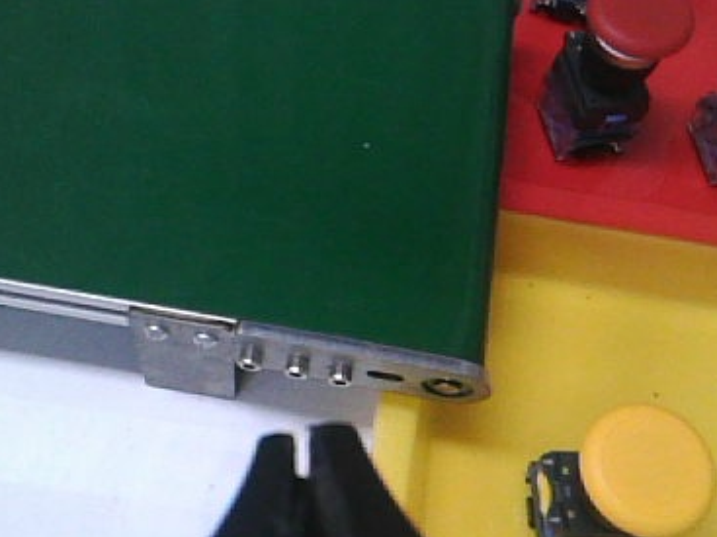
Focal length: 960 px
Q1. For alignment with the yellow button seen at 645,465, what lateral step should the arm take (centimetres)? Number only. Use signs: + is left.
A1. -9.3

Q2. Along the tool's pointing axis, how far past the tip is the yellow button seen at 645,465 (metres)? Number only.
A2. 0.135

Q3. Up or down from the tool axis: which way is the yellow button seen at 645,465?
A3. down

